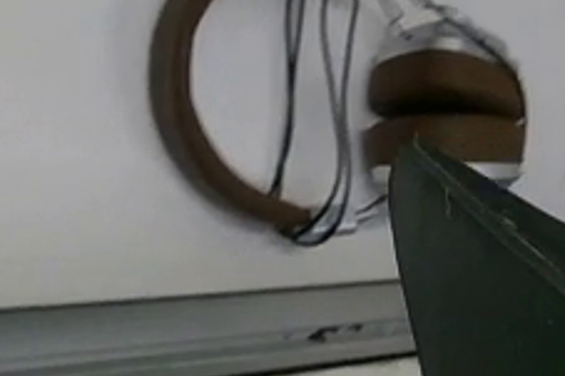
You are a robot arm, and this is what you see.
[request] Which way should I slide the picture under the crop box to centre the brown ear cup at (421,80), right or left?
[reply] Left.
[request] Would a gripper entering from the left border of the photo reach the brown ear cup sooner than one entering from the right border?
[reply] No.
